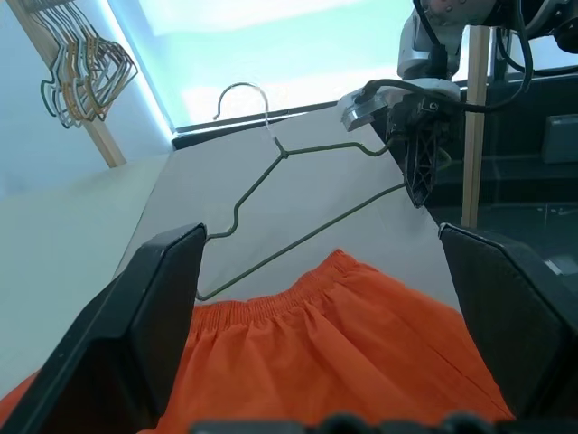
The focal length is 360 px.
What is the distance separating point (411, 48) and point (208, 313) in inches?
12.78

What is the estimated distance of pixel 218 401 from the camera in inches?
9.90

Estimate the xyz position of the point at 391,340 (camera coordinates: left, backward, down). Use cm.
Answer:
(-7.4, -25.1, 8.8)

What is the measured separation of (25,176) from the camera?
798 millimetres

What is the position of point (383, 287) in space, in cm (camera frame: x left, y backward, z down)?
(-7.7, -28.3, 5.6)

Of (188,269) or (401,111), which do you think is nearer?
(188,269)

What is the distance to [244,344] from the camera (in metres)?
0.284

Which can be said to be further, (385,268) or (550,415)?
(385,268)

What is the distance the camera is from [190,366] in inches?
10.92

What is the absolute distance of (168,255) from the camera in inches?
3.06

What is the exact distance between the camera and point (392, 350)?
245 mm

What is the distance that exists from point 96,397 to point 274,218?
1.261 ft

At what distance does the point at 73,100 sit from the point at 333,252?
0.502 m

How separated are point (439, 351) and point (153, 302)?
0.227 metres

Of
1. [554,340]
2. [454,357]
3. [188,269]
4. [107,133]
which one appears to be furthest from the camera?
[107,133]

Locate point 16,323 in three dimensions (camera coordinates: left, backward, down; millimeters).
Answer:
(315, -407, 124)

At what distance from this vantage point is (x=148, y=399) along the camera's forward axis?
0.070 m

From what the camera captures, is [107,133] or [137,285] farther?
[107,133]

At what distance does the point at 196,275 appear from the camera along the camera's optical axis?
97 mm

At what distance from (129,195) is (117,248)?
0.155 m

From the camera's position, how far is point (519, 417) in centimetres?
6.9

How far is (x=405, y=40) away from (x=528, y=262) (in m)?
0.354

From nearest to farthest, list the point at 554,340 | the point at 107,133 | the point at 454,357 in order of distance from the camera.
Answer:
the point at 554,340 → the point at 454,357 → the point at 107,133
